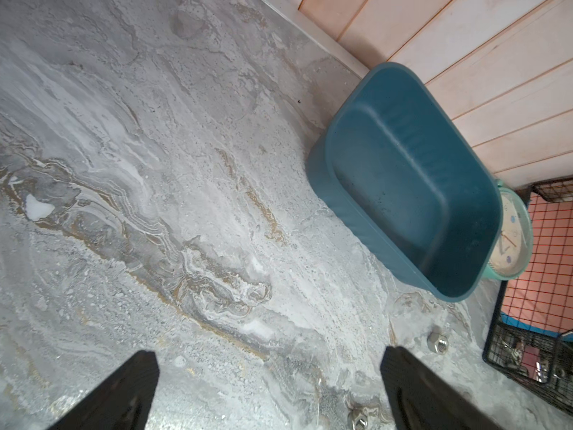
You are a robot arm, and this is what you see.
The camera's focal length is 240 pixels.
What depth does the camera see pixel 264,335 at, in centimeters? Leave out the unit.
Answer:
25.6
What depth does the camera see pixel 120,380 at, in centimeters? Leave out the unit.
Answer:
7.2
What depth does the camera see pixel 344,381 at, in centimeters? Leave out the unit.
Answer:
28.7
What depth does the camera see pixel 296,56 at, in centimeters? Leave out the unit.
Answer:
30.1
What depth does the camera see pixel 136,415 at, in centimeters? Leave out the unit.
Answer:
7.8
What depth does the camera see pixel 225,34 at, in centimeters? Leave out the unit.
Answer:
26.8
